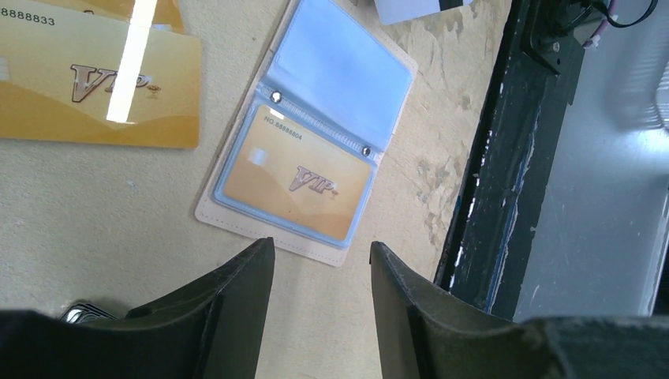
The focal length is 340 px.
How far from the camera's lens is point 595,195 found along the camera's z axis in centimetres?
43.5

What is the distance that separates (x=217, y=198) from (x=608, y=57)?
0.493 m

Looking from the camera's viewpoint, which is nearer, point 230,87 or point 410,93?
point 230,87

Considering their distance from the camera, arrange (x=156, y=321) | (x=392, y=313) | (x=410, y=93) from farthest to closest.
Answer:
1. (x=410, y=93)
2. (x=392, y=313)
3. (x=156, y=321)

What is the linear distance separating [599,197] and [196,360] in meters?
0.532

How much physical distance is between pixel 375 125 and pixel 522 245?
230mm

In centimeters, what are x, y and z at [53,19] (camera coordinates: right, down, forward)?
(-11.6, -7.0, 13.6)

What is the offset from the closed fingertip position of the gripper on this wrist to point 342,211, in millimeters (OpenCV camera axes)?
(10, -12, 73)

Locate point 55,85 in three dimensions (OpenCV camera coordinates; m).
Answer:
(-0.117, -0.044, 0.138)

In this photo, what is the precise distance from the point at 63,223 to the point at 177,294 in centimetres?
10.9

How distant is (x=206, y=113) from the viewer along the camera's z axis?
0.180 metres

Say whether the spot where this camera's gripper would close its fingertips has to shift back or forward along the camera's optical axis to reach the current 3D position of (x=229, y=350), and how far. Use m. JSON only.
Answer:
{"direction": "back", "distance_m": 0.063}

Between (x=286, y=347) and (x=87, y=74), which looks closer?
(x=87, y=74)

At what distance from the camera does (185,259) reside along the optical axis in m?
0.182

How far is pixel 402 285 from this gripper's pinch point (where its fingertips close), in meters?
0.061

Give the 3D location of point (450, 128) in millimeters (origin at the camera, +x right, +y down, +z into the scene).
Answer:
(94, -54, 285)

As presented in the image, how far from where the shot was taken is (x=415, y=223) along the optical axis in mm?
275

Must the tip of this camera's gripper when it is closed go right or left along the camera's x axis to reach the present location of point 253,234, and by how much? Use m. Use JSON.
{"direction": "left", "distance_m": 0.043}

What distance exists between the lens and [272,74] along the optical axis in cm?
18.9

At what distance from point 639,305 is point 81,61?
79.6cm

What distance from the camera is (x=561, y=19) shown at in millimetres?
333

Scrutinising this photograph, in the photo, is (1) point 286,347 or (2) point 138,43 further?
(1) point 286,347

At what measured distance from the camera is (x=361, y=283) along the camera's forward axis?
0.251 m

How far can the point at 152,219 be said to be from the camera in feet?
0.564

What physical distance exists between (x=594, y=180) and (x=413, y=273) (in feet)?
1.472

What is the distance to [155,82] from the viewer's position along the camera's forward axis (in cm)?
15.7

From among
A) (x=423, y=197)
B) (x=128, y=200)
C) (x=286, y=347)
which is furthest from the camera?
(x=423, y=197)
